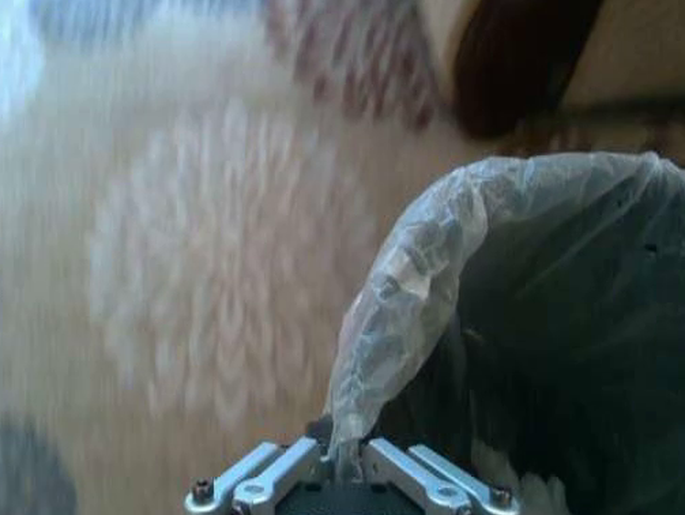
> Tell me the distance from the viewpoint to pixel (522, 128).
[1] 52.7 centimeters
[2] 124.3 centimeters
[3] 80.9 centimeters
3
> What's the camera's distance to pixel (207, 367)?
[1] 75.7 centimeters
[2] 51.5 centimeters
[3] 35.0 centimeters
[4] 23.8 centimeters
2
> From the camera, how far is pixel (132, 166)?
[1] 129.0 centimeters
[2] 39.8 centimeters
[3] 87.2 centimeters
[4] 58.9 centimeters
4
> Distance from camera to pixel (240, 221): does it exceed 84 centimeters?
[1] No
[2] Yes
1
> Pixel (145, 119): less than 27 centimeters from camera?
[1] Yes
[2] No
2
